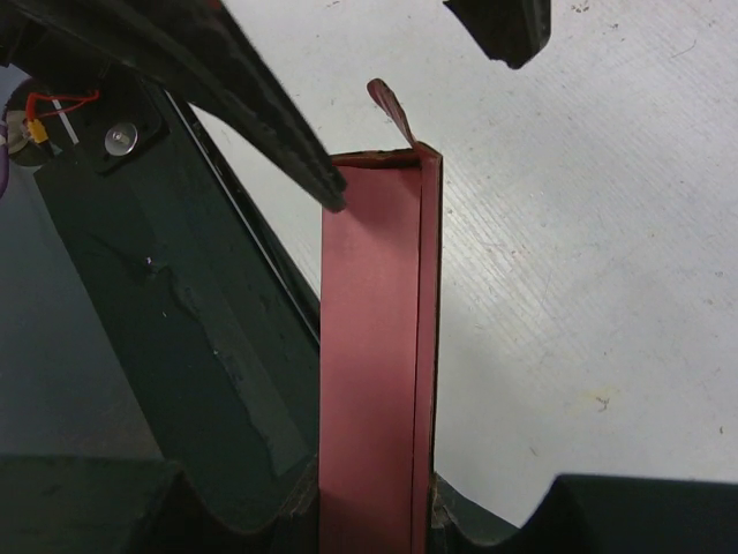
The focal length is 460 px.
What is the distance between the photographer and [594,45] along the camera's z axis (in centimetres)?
30.1

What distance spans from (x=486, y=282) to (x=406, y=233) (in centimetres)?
19.7

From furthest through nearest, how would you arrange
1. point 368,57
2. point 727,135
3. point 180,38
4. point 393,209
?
point 368,57 → point 727,135 → point 393,209 → point 180,38

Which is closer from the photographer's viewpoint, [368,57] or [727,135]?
[727,135]

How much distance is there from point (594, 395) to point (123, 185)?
371 millimetres

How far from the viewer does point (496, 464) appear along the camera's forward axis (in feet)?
0.877

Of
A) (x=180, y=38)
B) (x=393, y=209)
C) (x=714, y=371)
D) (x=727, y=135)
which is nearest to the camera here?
(x=180, y=38)

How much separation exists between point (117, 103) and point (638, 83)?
0.392 metres

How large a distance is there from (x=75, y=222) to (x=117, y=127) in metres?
0.084

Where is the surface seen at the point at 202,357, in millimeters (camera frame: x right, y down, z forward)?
(-116, 58, 320)

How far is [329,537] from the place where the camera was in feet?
0.353

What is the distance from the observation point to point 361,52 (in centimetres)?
33.7

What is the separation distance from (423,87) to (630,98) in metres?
0.135

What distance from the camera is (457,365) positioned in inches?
11.12

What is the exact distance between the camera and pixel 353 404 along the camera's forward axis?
0.106 meters

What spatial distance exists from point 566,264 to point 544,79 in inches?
5.04

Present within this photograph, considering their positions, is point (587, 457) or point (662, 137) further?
point (662, 137)

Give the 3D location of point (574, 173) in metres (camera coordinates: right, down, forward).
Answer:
(0.133, -0.065, 0.288)

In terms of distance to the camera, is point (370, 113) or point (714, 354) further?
point (370, 113)

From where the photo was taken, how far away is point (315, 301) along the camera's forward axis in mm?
312

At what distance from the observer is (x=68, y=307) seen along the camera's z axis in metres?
0.355

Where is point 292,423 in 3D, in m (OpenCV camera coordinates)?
(-0.049, 0.097, 0.298)

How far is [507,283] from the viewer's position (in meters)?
0.285
